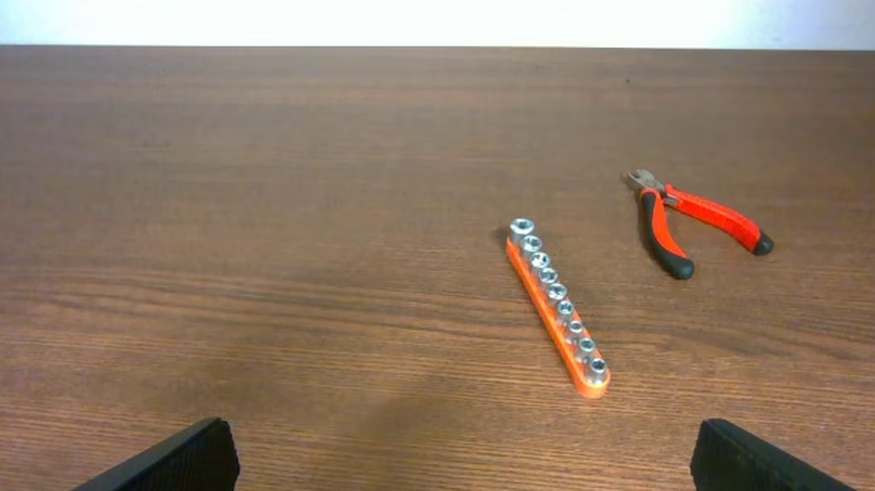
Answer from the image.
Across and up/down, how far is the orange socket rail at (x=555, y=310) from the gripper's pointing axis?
Right 2.1 inches, down 2.5 inches.
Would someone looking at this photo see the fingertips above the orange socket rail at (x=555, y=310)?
No.
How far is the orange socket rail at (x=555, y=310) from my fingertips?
7.2 inches.
